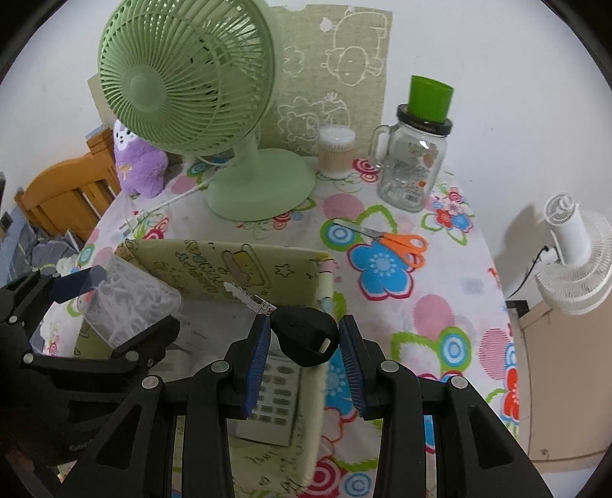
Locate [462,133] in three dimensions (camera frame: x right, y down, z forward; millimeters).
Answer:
(298, -243, 320)

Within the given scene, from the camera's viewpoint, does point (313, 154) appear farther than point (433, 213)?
Yes

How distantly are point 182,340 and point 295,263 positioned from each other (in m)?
0.130

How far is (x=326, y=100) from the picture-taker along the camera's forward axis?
322 mm

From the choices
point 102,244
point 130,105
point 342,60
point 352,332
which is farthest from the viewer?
point 102,244

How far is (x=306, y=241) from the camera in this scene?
11.43 inches

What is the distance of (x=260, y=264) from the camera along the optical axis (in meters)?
0.171

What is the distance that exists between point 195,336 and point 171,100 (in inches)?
8.57

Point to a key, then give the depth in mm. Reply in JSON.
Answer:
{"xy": [302, 333], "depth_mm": 118}

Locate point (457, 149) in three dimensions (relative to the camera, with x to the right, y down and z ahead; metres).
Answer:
(0.300, -0.221, 0.352)

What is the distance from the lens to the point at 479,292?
23.6cm

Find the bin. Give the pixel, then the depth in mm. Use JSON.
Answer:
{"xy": [214, 268], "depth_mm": 184}

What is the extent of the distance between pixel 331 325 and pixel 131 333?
12.5 centimetres

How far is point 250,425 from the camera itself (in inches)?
5.96

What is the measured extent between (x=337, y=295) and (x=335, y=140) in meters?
0.220

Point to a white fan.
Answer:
(574, 261)

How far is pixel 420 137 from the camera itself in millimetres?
223

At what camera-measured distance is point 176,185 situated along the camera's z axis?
0.383 meters

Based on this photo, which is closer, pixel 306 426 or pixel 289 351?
pixel 306 426

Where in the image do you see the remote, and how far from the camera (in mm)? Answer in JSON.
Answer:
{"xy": [275, 398], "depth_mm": 165}

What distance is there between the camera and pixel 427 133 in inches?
8.41
